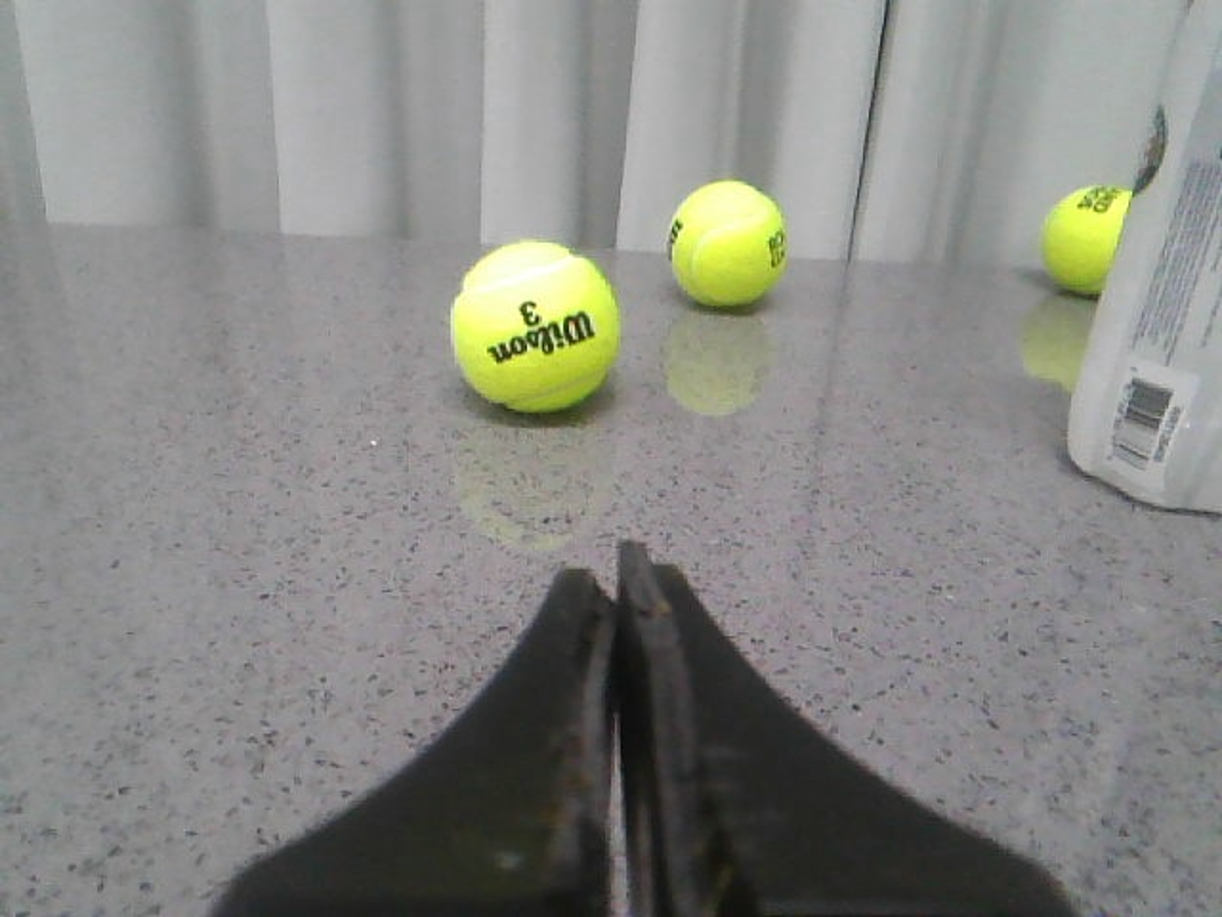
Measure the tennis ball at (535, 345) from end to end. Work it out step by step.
Actual size ~ 6.8 cm
Edge pixels: (535, 241), (535, 411)
Size in the image = 411 - 241 = 170 px
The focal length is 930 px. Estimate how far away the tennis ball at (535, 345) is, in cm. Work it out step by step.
Distance from the camera = focal length * actual size / size in the image = 930 * 6.8 / 170 = 37.2 cm
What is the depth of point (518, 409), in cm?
39.3
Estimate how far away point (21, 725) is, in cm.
21.9
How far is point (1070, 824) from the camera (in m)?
0.202
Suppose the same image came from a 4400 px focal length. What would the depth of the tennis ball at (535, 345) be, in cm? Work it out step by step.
Distance from the camera = focal length * actual size / size in the image = 4400 * 6.8 / 170 = 176.0 cm
